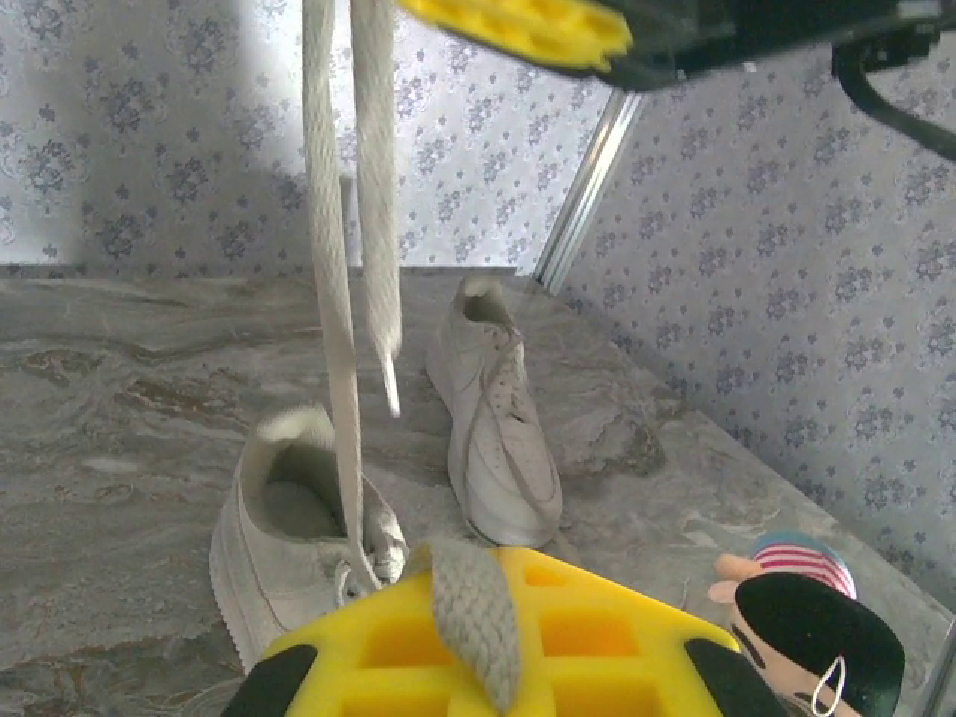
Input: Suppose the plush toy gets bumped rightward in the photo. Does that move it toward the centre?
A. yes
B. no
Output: B
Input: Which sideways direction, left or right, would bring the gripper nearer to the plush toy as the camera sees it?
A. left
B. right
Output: B
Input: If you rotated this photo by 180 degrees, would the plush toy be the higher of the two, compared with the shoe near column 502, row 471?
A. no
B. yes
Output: B
